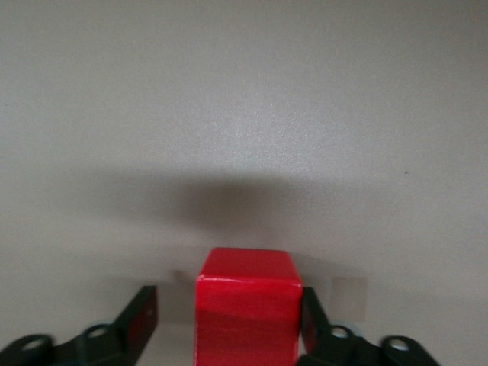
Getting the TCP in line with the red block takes 1.1 cm to the right and 1.7 cm up.
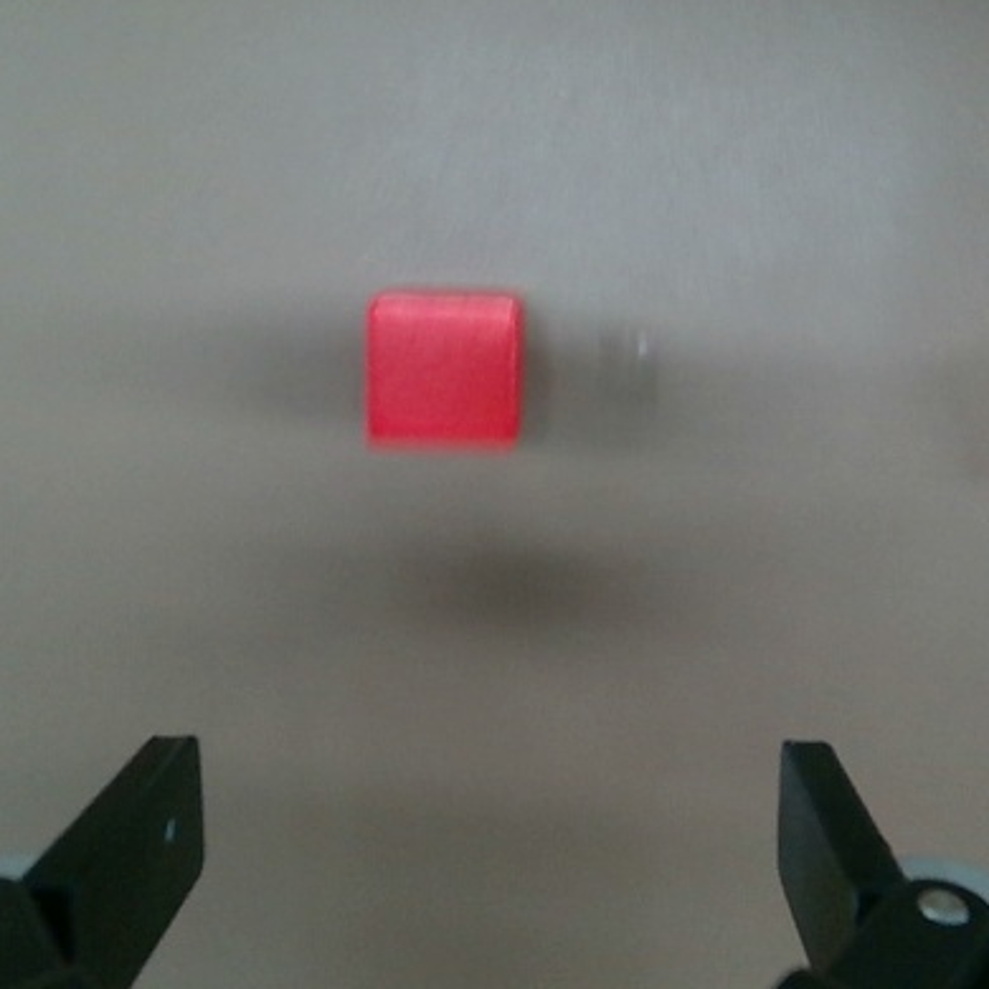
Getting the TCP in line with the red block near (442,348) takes 2.8 cm to the left and 6.2 cm up.
